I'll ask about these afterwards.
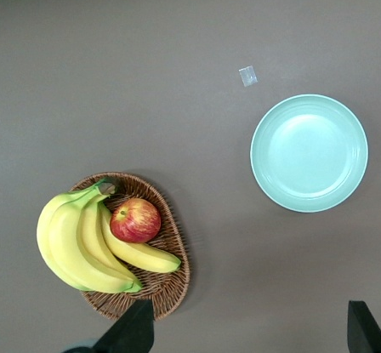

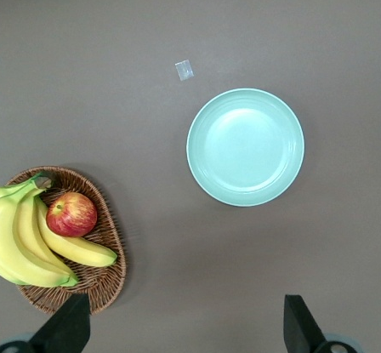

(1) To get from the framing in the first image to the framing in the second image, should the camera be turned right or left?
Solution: right
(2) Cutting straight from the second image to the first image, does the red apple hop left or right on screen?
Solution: right
